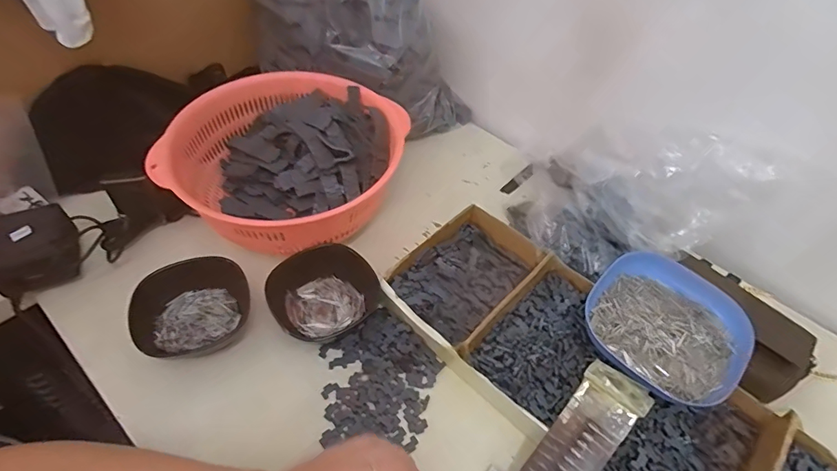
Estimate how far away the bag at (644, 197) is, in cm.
54.8
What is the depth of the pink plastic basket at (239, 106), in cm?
57.6
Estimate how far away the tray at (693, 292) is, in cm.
46.7
